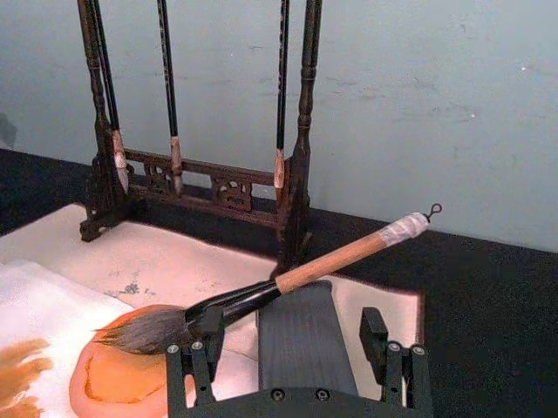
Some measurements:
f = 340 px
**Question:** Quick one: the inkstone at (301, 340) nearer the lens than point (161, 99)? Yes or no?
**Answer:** Yes.

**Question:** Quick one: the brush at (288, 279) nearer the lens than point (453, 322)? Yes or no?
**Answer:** Yes.

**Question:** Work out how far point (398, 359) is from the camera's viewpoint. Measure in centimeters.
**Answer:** 13.4 centimeters.

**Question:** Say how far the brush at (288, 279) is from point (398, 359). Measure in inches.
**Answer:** 5.0 inches.

